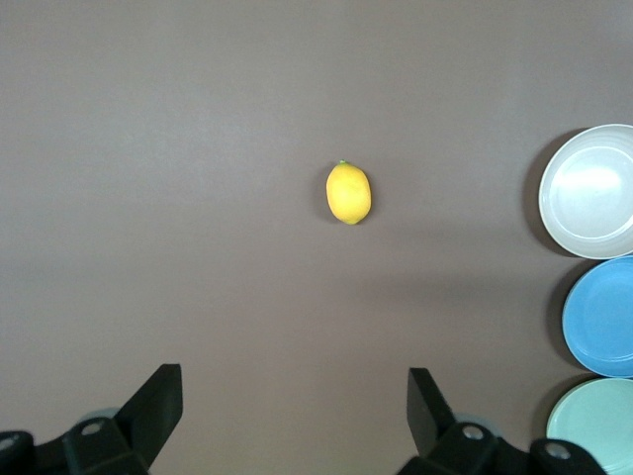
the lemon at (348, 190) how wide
61mm
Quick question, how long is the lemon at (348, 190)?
86mm
